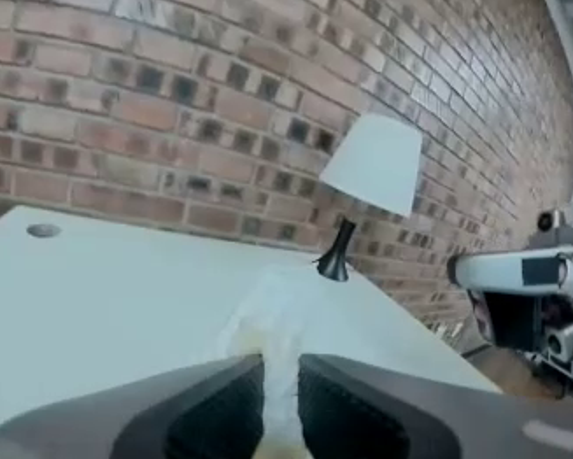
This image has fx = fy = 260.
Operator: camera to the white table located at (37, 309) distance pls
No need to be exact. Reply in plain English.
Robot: The estimated depth of the white table located at (37, 309) from the camera is 9 in.
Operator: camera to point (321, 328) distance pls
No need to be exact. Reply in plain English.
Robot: The estimated depth of point (321, 328) from the camera is 16 in.
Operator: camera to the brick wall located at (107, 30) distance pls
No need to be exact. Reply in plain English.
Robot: The estimated depth of the brick wall located at (107, 30) from the camera is 14 in.
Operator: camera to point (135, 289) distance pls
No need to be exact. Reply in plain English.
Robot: The estimated depth of point (135, 289) from the camera is 13 in.
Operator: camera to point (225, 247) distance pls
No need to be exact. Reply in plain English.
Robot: The estimated depth of point (225, 247) from the camera is 22 in.
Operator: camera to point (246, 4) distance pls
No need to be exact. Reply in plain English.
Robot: The estimated depth of point (246, 4) from the camera is 17 in.
